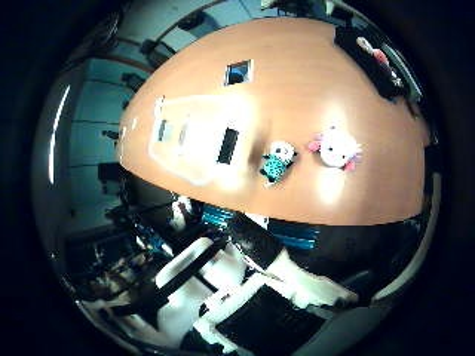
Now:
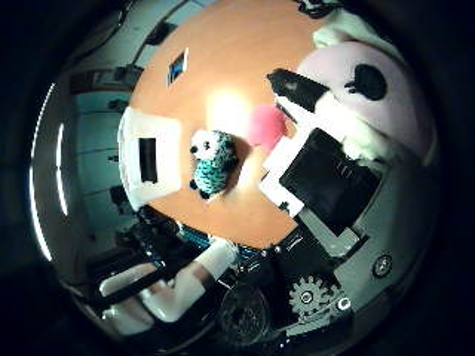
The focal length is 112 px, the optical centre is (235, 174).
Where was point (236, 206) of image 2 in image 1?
[282, 191]
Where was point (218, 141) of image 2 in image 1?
[293, 150]
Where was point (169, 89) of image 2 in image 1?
[228, 89]
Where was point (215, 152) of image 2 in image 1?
[290, 156]
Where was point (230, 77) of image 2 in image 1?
[295, 111]
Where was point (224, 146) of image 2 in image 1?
[293, 154]
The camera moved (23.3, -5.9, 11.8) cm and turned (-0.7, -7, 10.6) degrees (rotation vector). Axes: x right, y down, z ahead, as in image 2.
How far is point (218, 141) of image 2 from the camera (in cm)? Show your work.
Match in image 1: (293, 150)
Lens distortion: too large to triangulate
Depth ≈ 19.1 cm
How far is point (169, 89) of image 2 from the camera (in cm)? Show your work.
Match in image 1: (228, 89)
Lens distortion: too large to triangulate
Depth ≈ 35.3 cm
